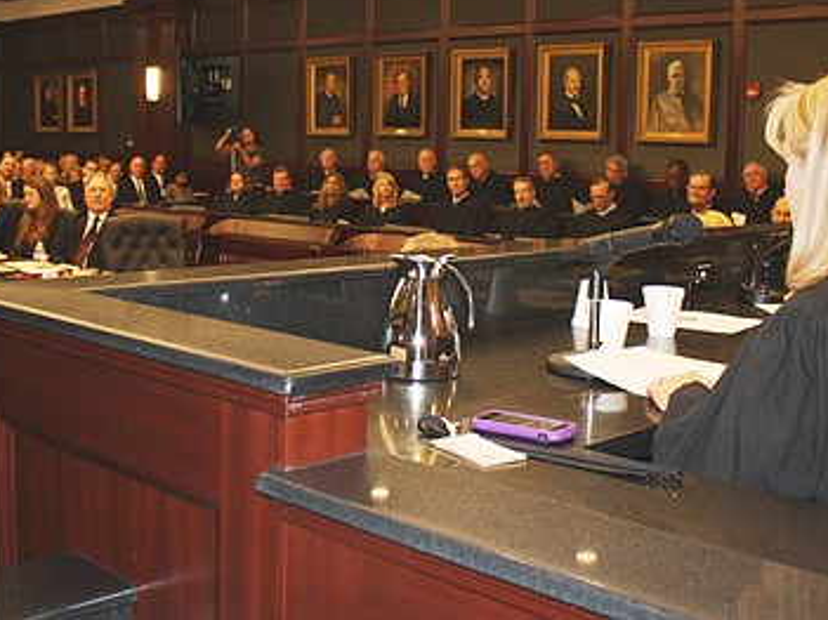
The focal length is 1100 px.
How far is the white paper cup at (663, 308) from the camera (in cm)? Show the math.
Edge pixels: (662, 284), (662, 338)
Physical size ~ 14.2 cm
Size in pixels = 338 - 284 = 54 px
Distance from the camera = focal length * physical size / size in pixels = 1100 * 14.2 / 54 = 289.3 cm
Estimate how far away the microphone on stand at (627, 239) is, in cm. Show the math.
Edge pixels: (567, 261), (702, 223)
Physical size ~ 32.1 cm
Size in pixels = sqrt((702 - 567)**2 + (261 - 223)**2) = 140 px
Distance from the camera = focal length * physical size / size in pixels = 1100 * 32.1 / 140 = 252.2 cm
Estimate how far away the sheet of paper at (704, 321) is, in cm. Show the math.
Edge pixels: (632, 311), (755, 326)
Physical size ~ 36.3 cm
Size in pixels = sqrt((755 - 632)**2 + (326 - 311)**2) = 124 px
Distance from the camera = focal length * physical size / size in pixels = 1100 * 36.3 / 124 = 322.0 cm
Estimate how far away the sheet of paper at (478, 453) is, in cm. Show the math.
Edge pixels: (430, 440), (526, 460)
Physical size ~ 15.6 cm
Size in pixels = sqrt((526 - 430)**2 + (460 - 440)**2) = 98 px
Distance from the camera = focal length * physical size / size in pixels = 1100 * 15.6 / 98 = 175.1 cm
